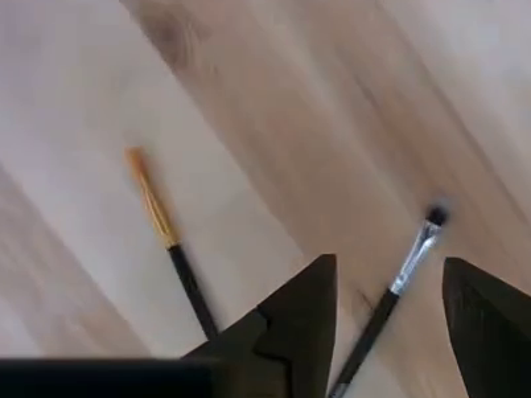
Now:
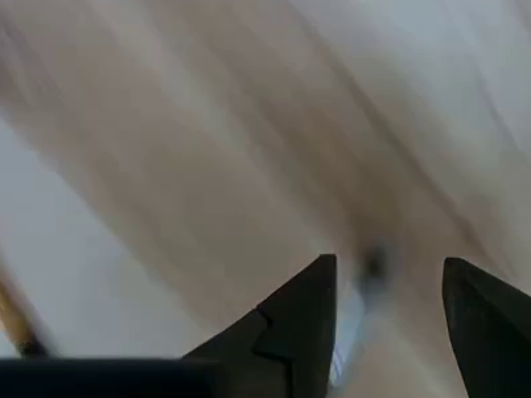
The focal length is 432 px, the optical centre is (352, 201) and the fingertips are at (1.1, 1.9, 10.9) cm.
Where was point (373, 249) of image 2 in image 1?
[432, 205]
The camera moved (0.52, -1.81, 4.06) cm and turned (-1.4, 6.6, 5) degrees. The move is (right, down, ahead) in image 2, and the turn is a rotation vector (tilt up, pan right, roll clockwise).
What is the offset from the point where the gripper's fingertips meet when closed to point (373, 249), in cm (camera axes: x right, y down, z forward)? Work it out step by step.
In image 1: (432, 205)
Lens distortion: small
Corrected for the turn = (432, 205) rotated by (1.4, -6.6, -5) degrees = (381, 190)
Parallax in y = 190 - 249 = -59 px
Pixels from centre = 190 - 201 = -11 px
Depth = (focal length · move down - pixels from centre · move ahead) / parallax = (432 · (-1.81) - (-11) · 4.06) / (-59) = (-781.92 - (-44.66)) / (-59) = -737.26 / (-59) = 12.5 cm
Right of the camera = (x - centre x) · depth / focal length = (373 - 352) · 12.5 / 432 = 0.6 cm
Down from the camera = (y - centre y) · depth / focal length = (249 - 201) · 12.5 / 432 = 1.4 cm
From the fingertips = (right, down, depth) - fingertips = (0.6, 1.4, 12.5) - (1.1, 1.9, 10.9) = (-0.5, -0.5, 1.6) cm
Would closing now pinch that exact spot? no
